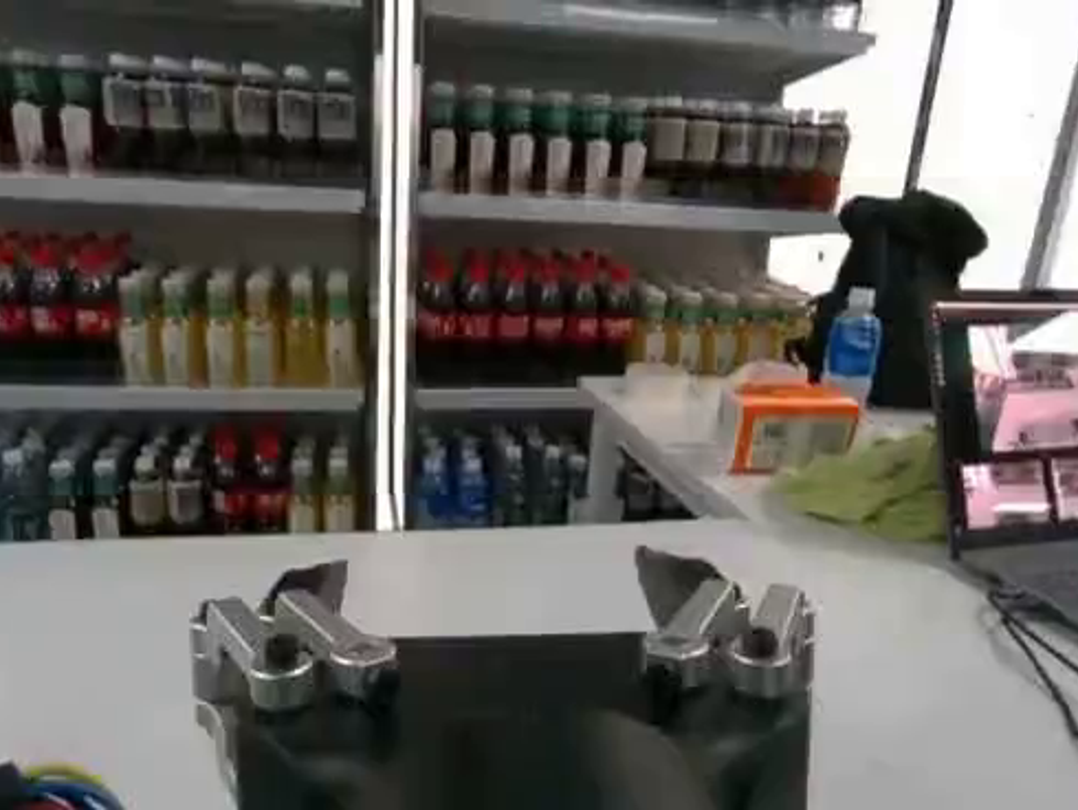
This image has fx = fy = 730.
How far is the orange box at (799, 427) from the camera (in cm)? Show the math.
Real size ≈ 15.6 cm
Endpoints: (718, 427), (854, 427)
Size in the image = 854 - 718 = 136 px
Distance from the camera = focal length * real size / size in the image = 730 * 15.6 / 136 = 83.7 cm
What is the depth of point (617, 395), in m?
1.19
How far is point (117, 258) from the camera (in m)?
1.35
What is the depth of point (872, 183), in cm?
195.4
